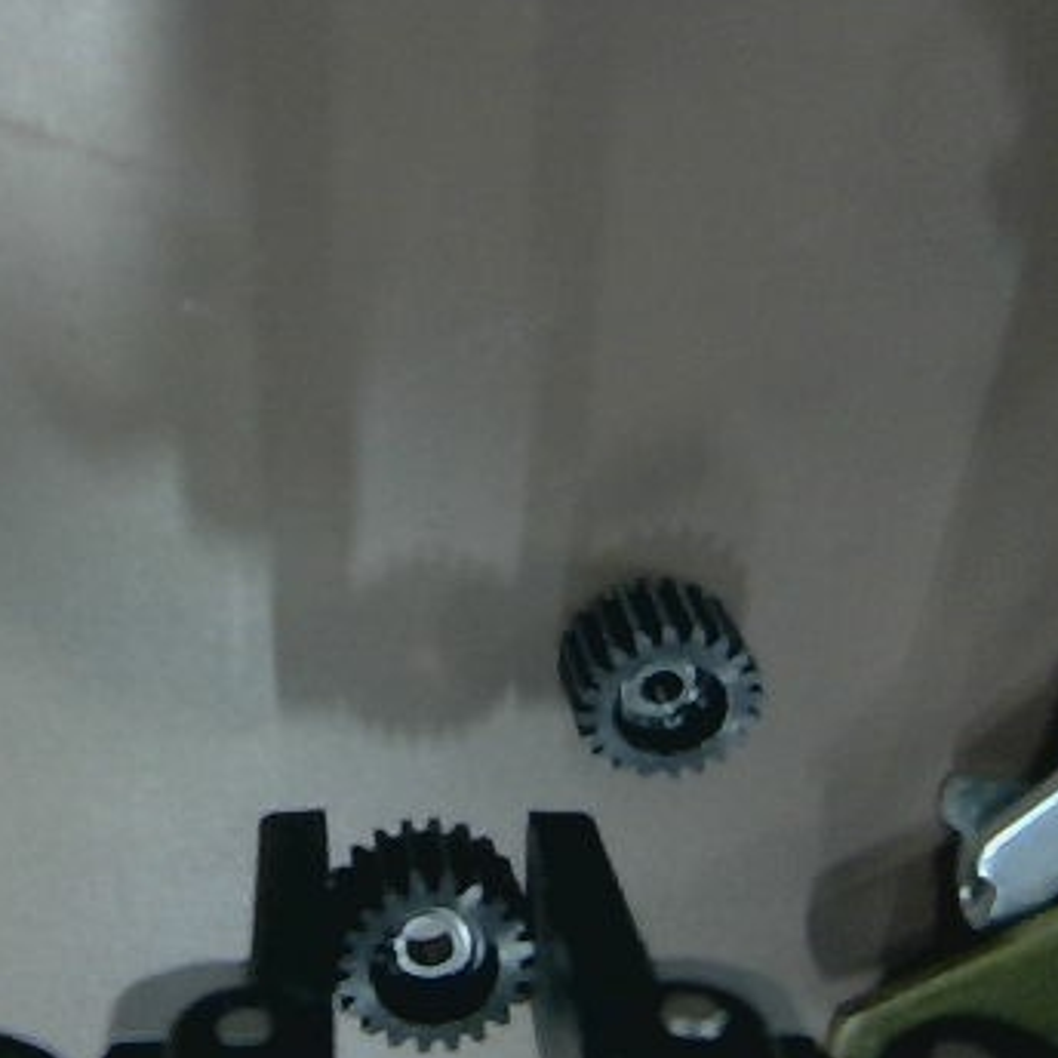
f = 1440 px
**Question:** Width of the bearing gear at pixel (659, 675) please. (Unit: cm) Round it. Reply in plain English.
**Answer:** I'd say 2 centimeters.

